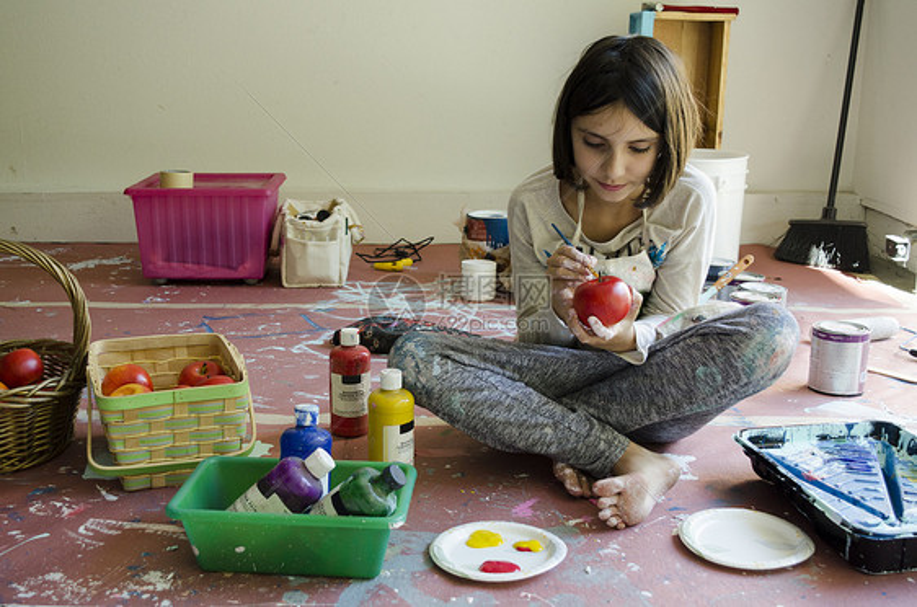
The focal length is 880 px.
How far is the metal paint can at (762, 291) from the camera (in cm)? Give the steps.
Edge pixels: (739, 285), (787, 298)
Real span ≈ 16.3 cm
Span in pixels = sqrt((787 - 739)^2 + (298 - 285)^2) = 50 px
Depth = focal length * real span / span in pixels = 880 * 16.3 / 50 = 286.9 cm
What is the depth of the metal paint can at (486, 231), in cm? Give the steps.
Edge pixels: (463, 229), (507, 229)
Real span ≈ 16.9 cm
Span in pixels = 507 - 463 = 44 px
Depth = focal length * real span / span in pixels = 880 * 16.9 / 44 = 338.0 cm
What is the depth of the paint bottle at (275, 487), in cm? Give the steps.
Edge pixels: (248, 512), (322, 448)
Real span ≈ 15.6 cm
Span in pixels = sqrt((322 - 248)^2 + (512 - 448)^2) = 98 px
Depth = focal length * real span / span in pixels = 880 * 15.6 / 98 = 140.1 cm
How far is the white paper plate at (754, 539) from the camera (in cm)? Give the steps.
Edge pixels: (676, 529), (815, 550)
Real span ≈ 24.5 cm
Span in pixels = sqrt((815 - 676)^2 + (550 - 529)^2) = 141 px
Depth = focal length * real span / span in pixels = 880 * 24.5 / 141 = 152.9 cm
